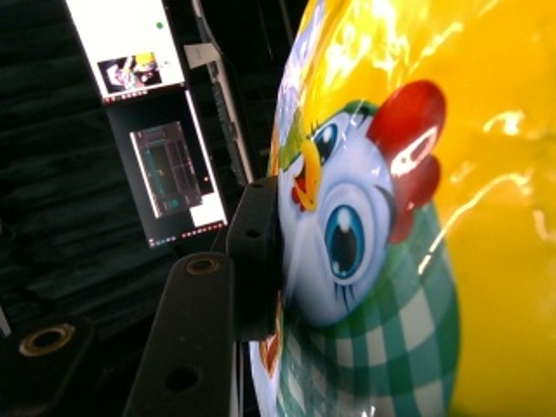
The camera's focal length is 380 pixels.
Looking through the camera, the spot at pixel (77, 26) is about 1.61 m away.
Measured from the camera, the spot at pixel (198, 291) is 0.08 m away.
A straight line from the spot at pixel (101, 384) to the spot at pixel (134, 150) would be 1.78 m long.
The range offset of the spot at pixel (13, 108) beyond the spot at pixel (134, 150) is 0.28 m.
From the viewpoint of this photo, the spot at pixel (162, 183) is 1.74 m away.
The real-world distance between the spot at pixel (218, 122) and the spot at pixel (198, 291) is approximately 1.80 m.
The spot at pixel (101, 384) lies at roughly 0.07 m from the camera.
The range from the camera to the spot at pixel (218, 122) is 1.81 m.
